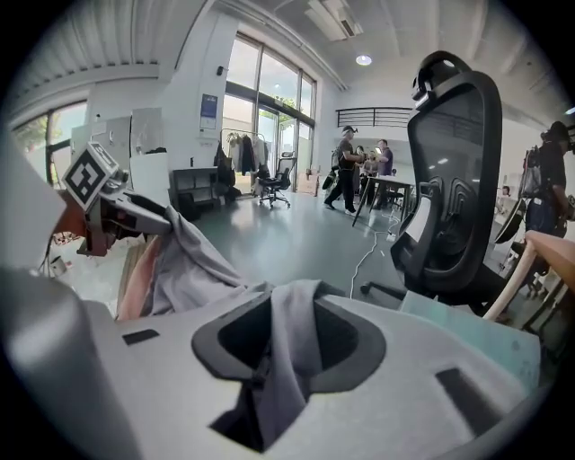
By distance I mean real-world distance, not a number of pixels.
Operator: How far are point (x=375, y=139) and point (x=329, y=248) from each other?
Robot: 5.23 metres
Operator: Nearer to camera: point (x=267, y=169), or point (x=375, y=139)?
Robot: point (x=267, y=169)
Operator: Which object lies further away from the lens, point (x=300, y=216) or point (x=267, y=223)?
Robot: point (x=300, y=216)
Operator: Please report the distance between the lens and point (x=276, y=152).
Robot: 3.68 metres
